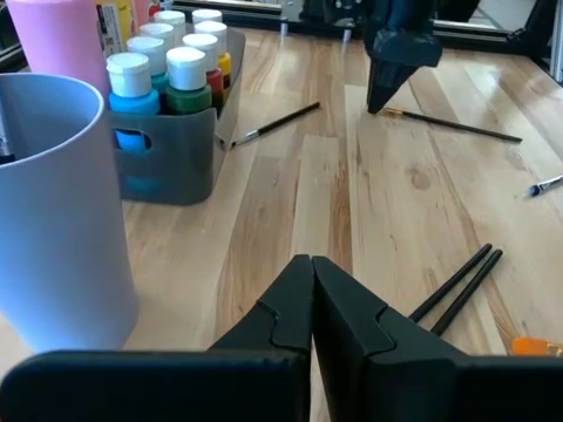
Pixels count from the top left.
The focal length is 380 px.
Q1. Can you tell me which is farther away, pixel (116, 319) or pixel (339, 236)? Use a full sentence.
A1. Between pixel (116, 319) and pixel (339, 236), the one lying at greater depth is pixel (339, 236).

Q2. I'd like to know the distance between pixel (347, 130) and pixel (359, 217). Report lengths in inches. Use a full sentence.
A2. The distance of pixel (347, 130) from pixel (359, 217) is about 5.6 inches.

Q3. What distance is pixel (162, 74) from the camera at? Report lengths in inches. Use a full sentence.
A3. Looking through the camera, pixel (162, 74) is about 11.3 inches away.

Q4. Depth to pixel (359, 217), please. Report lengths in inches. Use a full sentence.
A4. The distance from the camera to pixel (359, 217) comes out to 12.0 inches.

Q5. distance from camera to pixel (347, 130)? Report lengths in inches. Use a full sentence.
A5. The distance between the lens and pixel (347, 130) is 16.2 inches.

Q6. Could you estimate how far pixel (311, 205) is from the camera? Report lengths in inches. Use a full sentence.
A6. Pixel (311, 205) is at a depth of 12.3 inches.

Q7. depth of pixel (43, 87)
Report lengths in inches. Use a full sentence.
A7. The depth of pixel (43, 87) is 6.4 inches.

